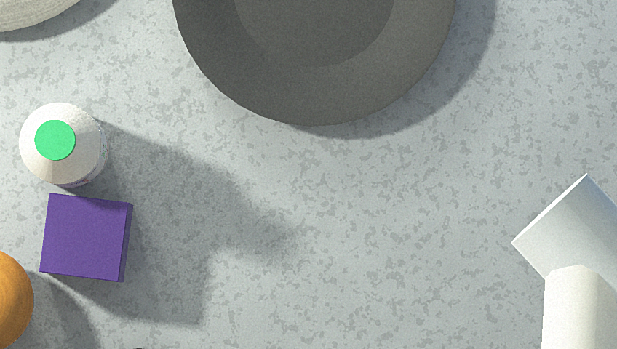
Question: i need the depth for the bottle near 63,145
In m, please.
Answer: 2.12

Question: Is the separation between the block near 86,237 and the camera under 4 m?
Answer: Yep.

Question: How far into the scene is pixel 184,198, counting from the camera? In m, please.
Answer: 2.26

